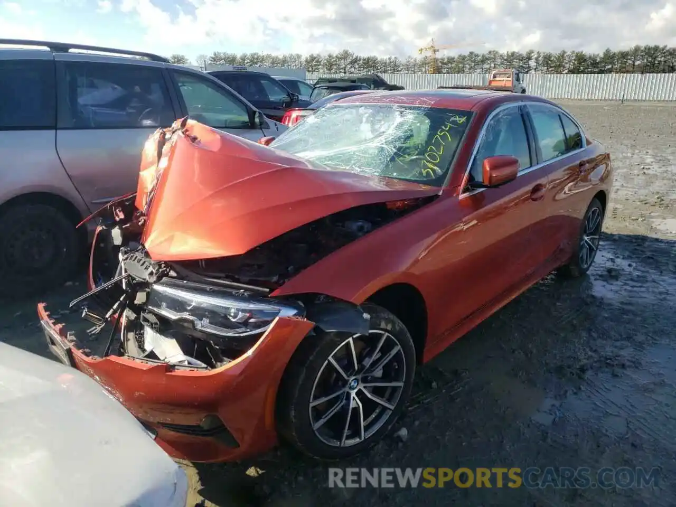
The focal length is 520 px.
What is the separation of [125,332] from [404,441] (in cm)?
156

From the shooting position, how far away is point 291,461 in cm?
264

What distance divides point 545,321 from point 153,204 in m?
3.10

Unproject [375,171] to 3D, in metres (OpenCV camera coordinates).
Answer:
(0.24, -0.53, 3.34)

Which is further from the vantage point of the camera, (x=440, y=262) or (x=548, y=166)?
(x=548, y=166)

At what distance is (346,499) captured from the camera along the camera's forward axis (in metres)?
2.40

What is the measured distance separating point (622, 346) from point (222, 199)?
3.09 meters

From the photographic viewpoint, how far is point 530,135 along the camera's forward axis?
4.01 m

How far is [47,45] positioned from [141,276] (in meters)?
3.38

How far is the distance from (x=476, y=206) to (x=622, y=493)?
167cm

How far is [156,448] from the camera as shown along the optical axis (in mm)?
1646

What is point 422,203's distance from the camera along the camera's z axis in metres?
2.96

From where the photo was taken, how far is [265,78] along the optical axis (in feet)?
42.2

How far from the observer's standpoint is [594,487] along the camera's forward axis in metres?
2.50

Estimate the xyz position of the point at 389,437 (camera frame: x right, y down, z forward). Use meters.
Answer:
(0.28, 1.00, 2.80)

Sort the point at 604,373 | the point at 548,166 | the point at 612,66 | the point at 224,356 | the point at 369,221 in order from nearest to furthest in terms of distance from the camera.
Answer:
the point at 224,356
the point at 369,221
the point at 604,373
the point at 548,166
the point at 612,66

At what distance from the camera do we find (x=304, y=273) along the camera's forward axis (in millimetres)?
2324

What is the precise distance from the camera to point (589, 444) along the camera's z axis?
2.77 metres

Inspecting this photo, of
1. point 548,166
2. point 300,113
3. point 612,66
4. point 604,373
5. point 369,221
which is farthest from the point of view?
point 612,66

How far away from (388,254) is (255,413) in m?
0.99

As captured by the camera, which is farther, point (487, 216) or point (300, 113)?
point (300, 113)

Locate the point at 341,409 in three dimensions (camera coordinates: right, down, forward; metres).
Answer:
(0.02, 0.77, 2.54)
